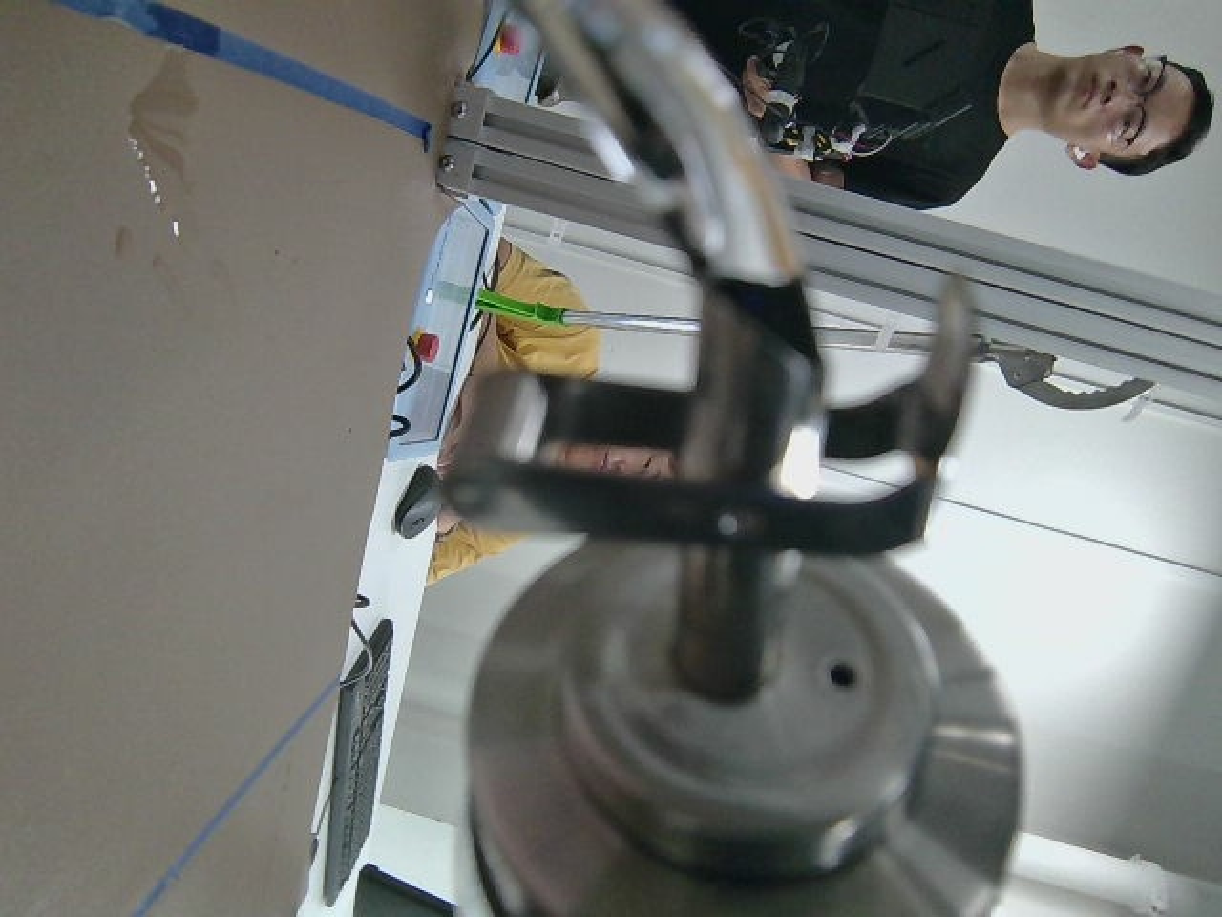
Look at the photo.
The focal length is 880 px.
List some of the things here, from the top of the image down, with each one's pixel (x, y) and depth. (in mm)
1. green grabber tool: [1028, 371], 642 mm
2. black keyboard: [359, 721], 1138 mm

